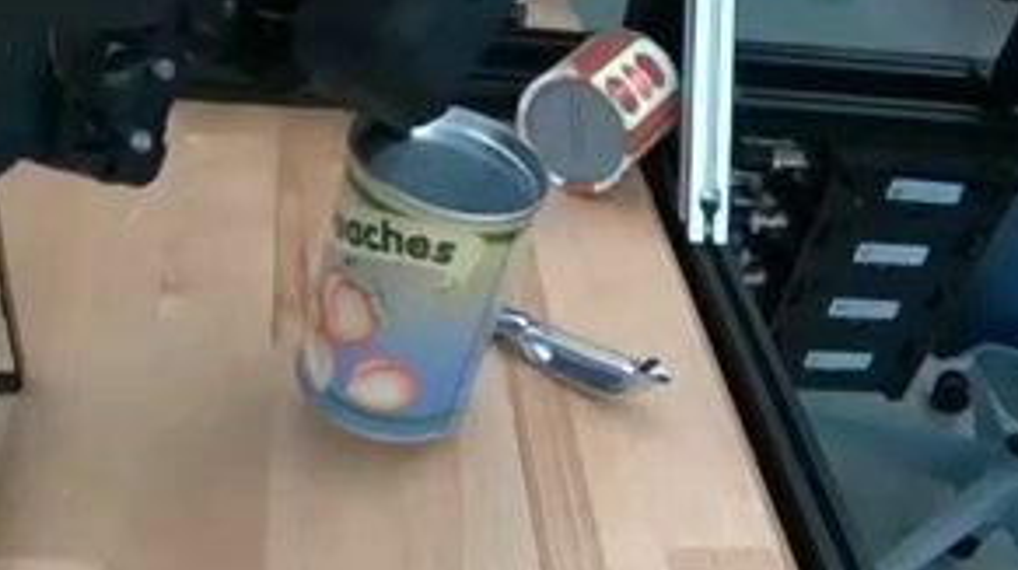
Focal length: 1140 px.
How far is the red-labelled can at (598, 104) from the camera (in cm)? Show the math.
True size ≈ 5.8 cm
Endpoints: (564, 62), (641, 157)
Size in pixels = √((641 − 564)² + (157 − 62)²) = 122 px
Depth = focal length × true size ÷ size in pixels = 1140 × 5.8 ÷ 122 = 54.2 cm
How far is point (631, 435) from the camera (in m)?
0.449
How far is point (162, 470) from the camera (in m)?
0.406
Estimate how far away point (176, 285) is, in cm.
48.3
